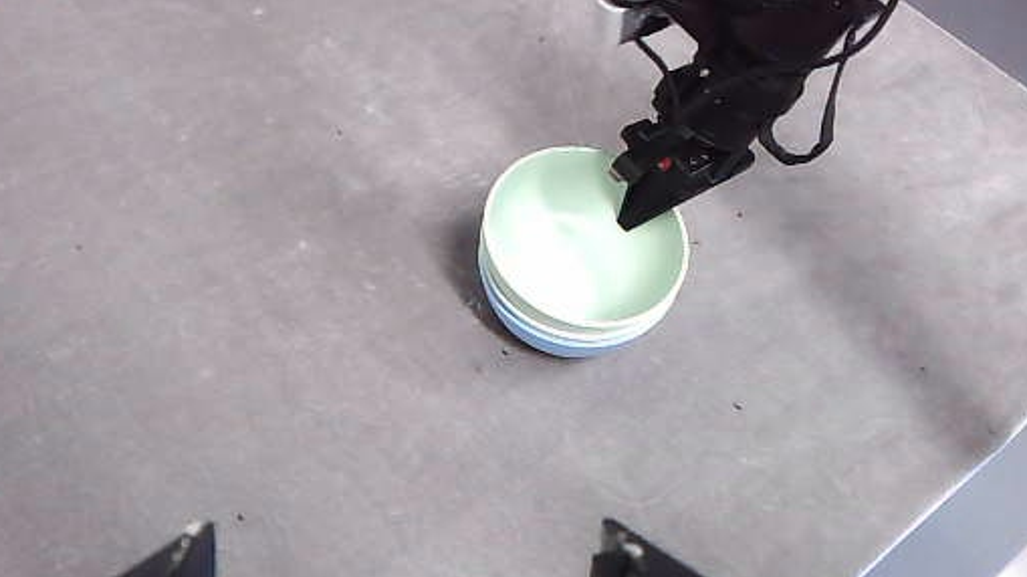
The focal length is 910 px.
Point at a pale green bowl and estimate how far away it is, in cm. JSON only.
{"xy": [586, 275], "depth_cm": 64.3}
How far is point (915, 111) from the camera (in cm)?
85.3
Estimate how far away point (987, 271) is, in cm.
75.0
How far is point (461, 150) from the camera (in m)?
0.758
